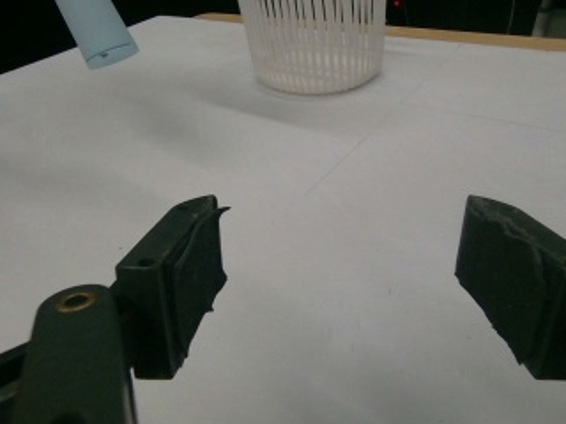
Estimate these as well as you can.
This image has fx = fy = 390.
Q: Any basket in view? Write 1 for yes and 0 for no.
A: 1
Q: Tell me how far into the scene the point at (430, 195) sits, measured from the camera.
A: About 0.217 m.
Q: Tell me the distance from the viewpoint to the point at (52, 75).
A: About 0.485 m.
